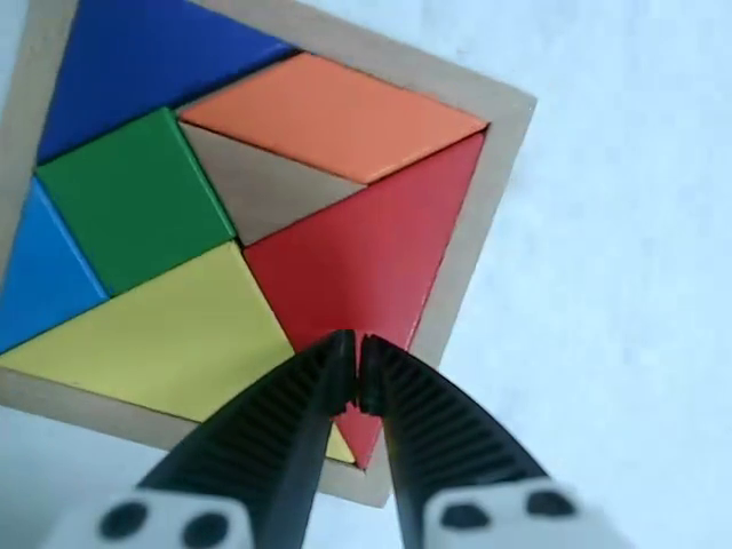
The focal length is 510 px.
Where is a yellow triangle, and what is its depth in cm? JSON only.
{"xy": [173, 336], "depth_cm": 13.6}
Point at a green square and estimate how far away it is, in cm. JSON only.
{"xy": [132, 200], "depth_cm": 12.6}
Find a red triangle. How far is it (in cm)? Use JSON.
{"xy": [372, 257], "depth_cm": 13.6}
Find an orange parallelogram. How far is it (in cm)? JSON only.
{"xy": [333, 114], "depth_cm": 12.7}
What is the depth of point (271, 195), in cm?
13.0
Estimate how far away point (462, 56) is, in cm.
13.6
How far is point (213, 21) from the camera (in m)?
0.122
